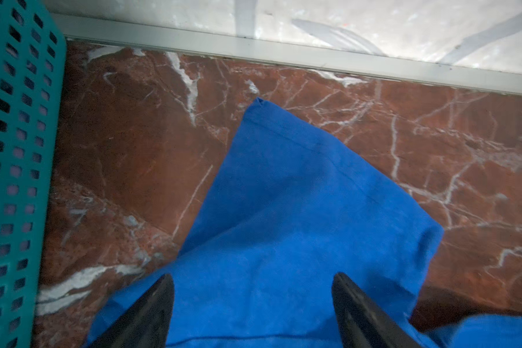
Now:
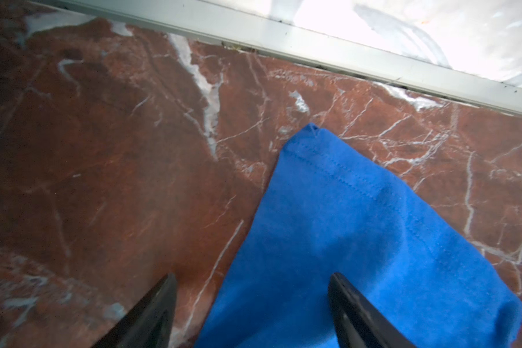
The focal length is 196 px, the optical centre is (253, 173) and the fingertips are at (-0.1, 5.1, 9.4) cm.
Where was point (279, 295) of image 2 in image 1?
[239, 215]
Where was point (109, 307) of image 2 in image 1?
[127, 217]
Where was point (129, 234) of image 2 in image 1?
[139, 173]
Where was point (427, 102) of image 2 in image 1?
[353, 80]
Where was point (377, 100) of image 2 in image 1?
[311, 81]
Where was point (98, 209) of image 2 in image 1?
[122, 158]
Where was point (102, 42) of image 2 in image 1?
[127, 61]
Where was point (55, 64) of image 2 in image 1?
[101, 75]
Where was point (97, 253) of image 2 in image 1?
[121, 184]
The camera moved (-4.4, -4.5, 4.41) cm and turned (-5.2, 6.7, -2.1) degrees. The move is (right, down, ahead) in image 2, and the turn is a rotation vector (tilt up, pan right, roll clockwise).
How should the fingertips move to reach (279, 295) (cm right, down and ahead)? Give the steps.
Same point in image 1: (239, 215)
Lens distortion: small
Without the rotation = (239, 215) rotated by (5.2, -6.7, 2.1) degrees = (215, 196)
Disparity in y = 196 - 295 = -99 px
Pixels from centre = 196 - 173 = 23 px
Depth = (focal length * move down - pixels from centre * move ahead) / disparity = (196 * (-4.5) - 23 * 4.41) / (-99) = (-882 - 101.43) / (-99) = -983.43 / (-99) = 9.9 cm
Right of the camera ≈ 1.3 cm
Down from the camera ≈ 5.8 cm
Offset = (right, down, depth) - fingertips = (1.3, 5.8, 9.9) - (-0.1, 5.1, 9.4) = (1.4, 0.7, 0.5) cm
Between the fingers? yes
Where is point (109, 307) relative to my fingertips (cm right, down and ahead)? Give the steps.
Same point in image 1: (127, 217)
Lens distortion: small
Without the rotation = (127, 217) rotated by (5.2, -6.7, 2.1) degrees = (93, 196)
Disparity in y = 196 - 307 = -111 px
Pixels from centre = 196 - 173 = 23 px
Depth = (focal length * move down - pixels from centre * move ahead) / disparity = (196 * (-4.5) - 23 * 4.41) / (-111) = (-882 - 101.43) / (-111) = -983.43 / (-111) = 8.9 cm
Right of the camera ≈ -6.5 cm
Down from the camera ≈ 5.7 cm
Offset = (right, down, depth) - fingertips = (-6.5, 5.7, 8.9) - (-0.1, 5.1, 9.4) = (-6.4, 0.6, -0.5) cm
Between the fingers? no
